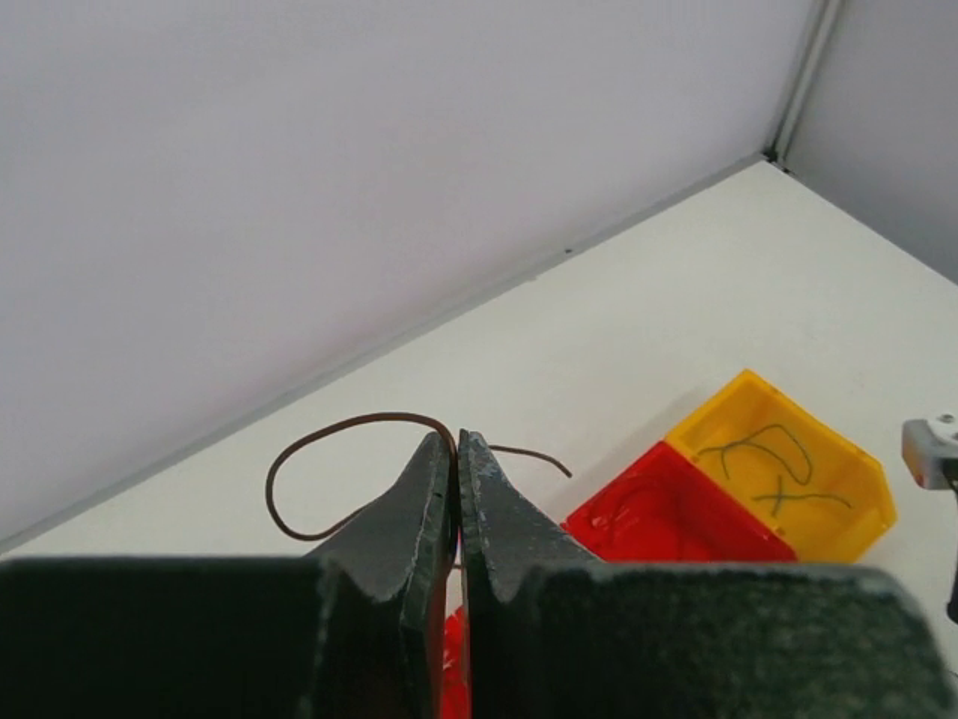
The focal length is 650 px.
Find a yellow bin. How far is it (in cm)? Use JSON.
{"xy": [786, 465], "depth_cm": 63.1}
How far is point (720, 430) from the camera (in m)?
0.663
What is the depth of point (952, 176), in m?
0.759
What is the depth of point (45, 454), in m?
0.632
